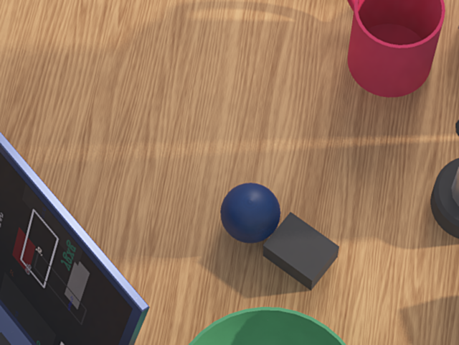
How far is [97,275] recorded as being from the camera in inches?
40.67

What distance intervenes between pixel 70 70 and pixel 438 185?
38.7cm

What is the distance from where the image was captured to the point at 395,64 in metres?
1.230

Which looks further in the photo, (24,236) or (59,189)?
(59,189)

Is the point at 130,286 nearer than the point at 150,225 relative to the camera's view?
Yes

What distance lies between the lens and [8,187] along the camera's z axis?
1085 millimetres

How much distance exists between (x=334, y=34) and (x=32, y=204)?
40.9 centimetres

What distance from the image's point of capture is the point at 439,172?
1261 millimetres

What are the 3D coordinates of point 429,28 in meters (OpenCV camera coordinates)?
(0.198, -0.142, 1.282)

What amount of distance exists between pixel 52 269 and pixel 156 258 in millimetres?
164

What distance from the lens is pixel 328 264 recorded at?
120.9 cm

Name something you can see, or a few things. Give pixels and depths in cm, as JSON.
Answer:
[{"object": "ball", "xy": [250, 213], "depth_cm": 118.8}]

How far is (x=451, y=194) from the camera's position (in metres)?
1.214

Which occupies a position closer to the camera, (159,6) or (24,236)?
(24,236)

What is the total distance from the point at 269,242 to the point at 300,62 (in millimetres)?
209

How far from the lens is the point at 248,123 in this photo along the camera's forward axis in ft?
4.216

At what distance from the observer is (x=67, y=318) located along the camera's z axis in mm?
1107

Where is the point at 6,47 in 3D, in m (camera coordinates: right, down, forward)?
(-0.228, -0.127, 1.324)
